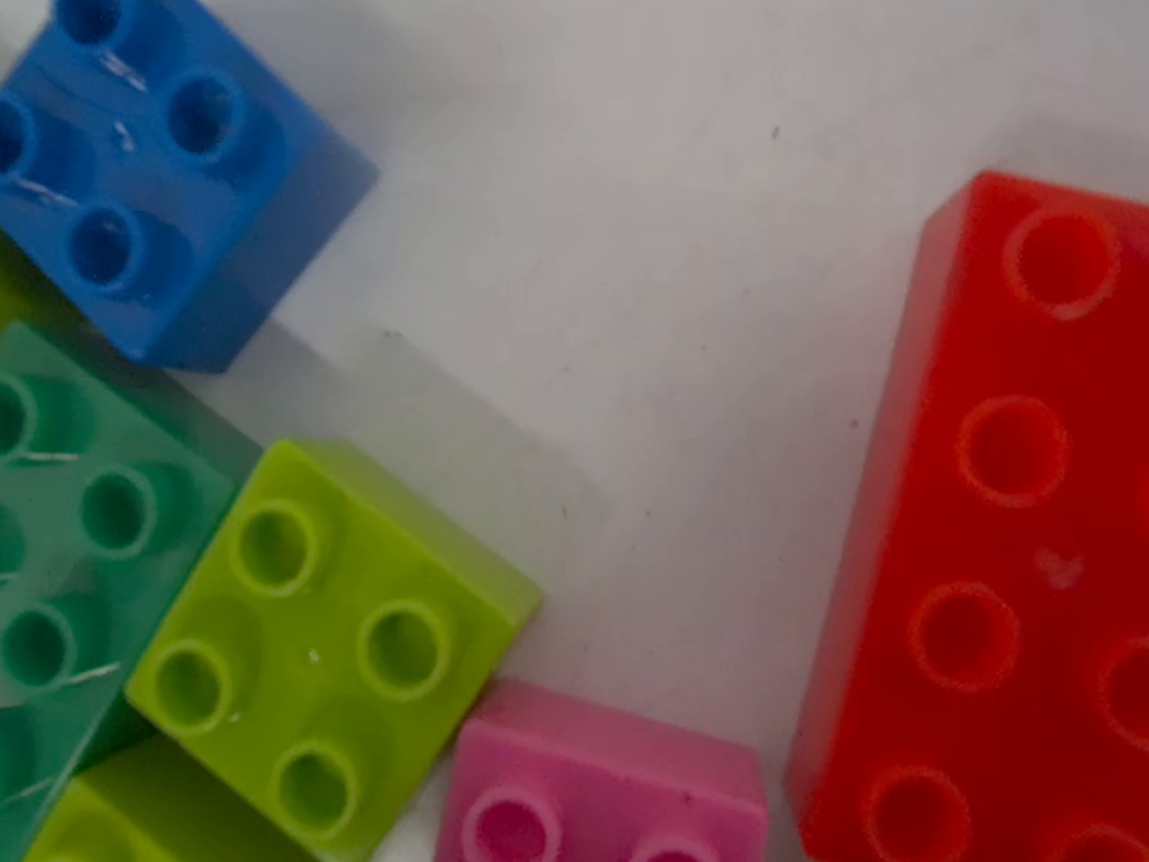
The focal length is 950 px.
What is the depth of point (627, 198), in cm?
11.4
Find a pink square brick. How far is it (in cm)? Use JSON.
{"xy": [602, 844], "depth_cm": 9.2}
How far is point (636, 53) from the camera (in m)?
0.11
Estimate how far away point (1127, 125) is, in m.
0.11
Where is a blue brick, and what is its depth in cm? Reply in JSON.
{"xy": [149, 159], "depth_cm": 10.3}
